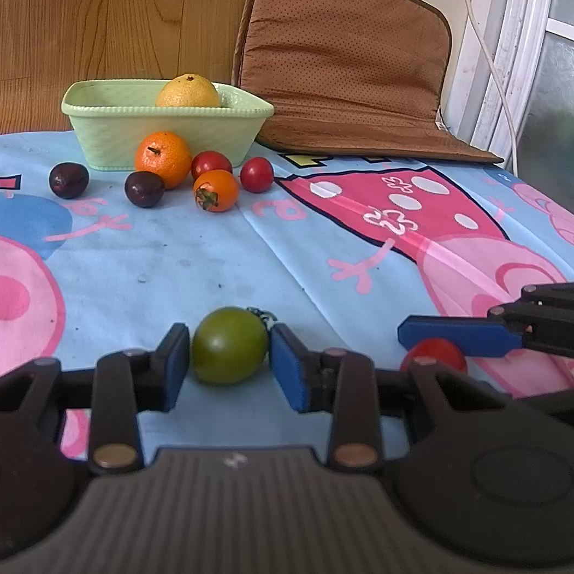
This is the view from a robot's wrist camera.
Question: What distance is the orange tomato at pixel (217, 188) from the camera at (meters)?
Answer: 0.253 meters

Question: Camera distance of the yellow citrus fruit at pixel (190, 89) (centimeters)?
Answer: 37.4 centimeters

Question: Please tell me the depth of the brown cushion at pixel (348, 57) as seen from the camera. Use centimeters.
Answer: 49.9 centimeters

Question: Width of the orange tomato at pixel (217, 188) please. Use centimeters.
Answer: 2.9 centimeters

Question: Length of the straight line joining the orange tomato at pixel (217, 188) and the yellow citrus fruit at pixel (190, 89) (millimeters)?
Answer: 169 millimeters

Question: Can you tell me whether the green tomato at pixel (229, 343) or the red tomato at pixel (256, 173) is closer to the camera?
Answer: the green tomato

